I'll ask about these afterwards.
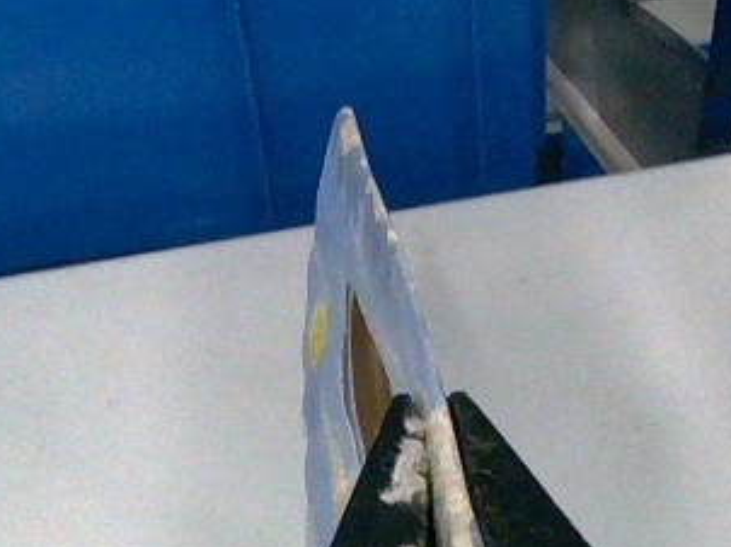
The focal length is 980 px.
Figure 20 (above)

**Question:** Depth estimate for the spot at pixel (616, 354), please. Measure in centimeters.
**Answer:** Approximately 32.9 centimeters.

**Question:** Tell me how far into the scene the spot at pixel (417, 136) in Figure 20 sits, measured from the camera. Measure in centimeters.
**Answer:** Approximately 45.1 centimeters.

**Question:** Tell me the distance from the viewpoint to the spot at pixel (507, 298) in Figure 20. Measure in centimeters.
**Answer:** Approximately 35.2 centimeters.

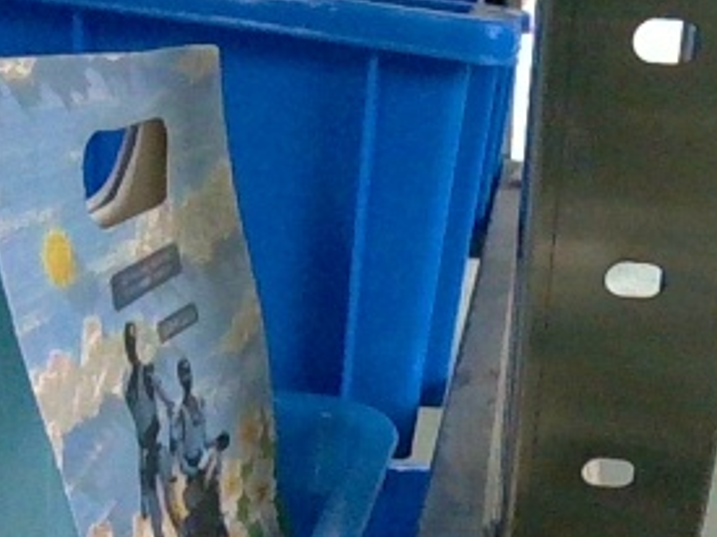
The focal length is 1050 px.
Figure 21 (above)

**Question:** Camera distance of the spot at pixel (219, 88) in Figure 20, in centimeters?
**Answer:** Approximately 42.6 centimeters.

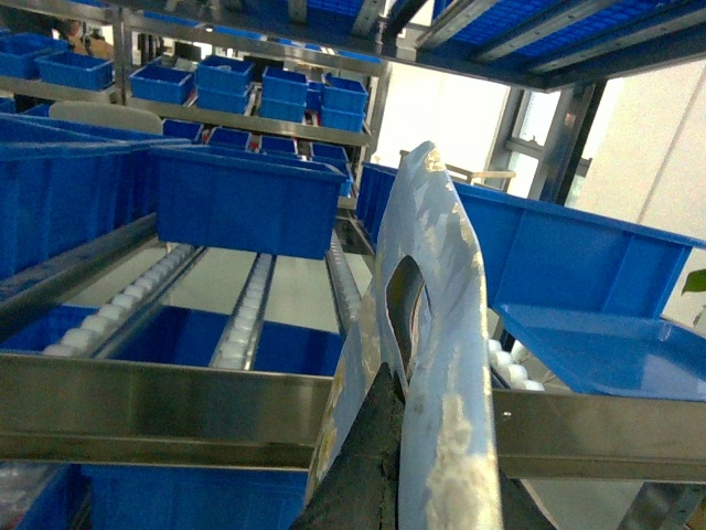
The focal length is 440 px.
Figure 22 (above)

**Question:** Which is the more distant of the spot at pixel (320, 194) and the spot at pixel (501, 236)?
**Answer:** The spot at pixel (320, 194).

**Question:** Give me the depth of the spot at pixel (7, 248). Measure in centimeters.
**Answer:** Approximately 47.1 centimeters.

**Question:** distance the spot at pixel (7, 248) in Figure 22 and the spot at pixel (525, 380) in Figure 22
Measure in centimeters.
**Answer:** Approximately 57.1 centimeters.

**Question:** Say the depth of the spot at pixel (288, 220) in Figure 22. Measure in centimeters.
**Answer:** Approximately 77.2 centimeters.

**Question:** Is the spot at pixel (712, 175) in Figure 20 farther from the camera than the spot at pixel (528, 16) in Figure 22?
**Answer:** No.

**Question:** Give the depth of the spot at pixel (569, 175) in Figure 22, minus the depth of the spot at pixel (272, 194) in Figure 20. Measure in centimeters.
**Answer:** 63.8 centimeters.

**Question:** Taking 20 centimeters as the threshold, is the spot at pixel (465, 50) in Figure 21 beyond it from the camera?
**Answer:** Yes.

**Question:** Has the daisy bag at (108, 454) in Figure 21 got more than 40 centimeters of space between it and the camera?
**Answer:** No.

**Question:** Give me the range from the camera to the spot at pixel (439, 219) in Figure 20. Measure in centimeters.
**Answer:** Approximately 38.0 centimeters.

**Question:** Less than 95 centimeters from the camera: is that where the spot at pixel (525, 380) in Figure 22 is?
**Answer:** Yes.

